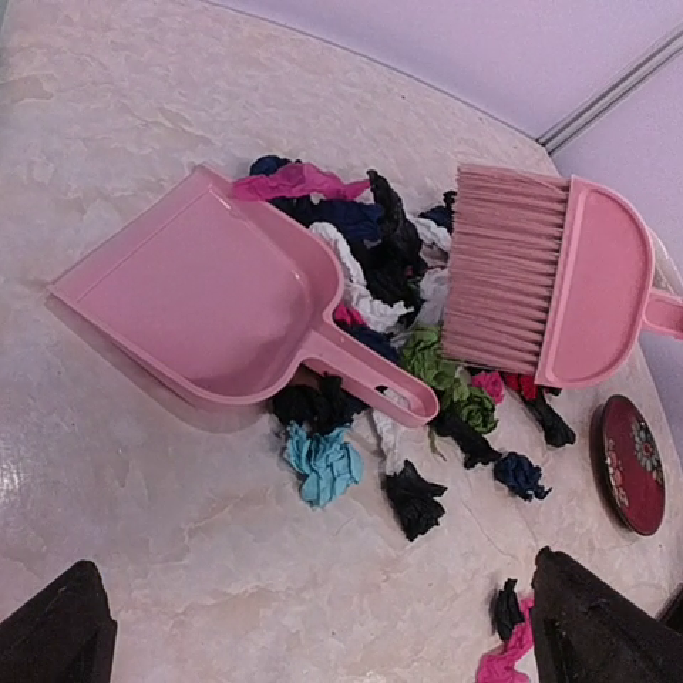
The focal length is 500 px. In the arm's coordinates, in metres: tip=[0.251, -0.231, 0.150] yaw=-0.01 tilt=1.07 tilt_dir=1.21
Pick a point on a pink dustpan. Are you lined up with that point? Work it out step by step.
Pink dustpan: pixel (214, 288)
Where the gripper would land if it went straight down: (152, 591)
Gap right in the picture ≈ 0.017 m
Gap up in the picture ≈ 0.168 m
Picture right, in the arm's axes = (cos(yaw), sin(yaw)) = (cos(-0.01), sin(-0.01)) = (1.000, -0.010)
Picture up, in the arm's axes = (-sin(yaw), cos(yaw)) = (0.010, 1.000)
Move = gap right · picture right + gap up · picture up = 0.017 · (1.000, -0.010) + 0.168 · (0.010, 1.000) = (0.019, 0.168) m
Target = tip + move = (0.251, -0.231) + (0.019, 0.168) = (0.270, -0.063) m
Distance to move = √(0.019² + 0.168²) = 0.169 m
Lined up (within 0.02 m)? 0.169 ≥ 0.02, so no
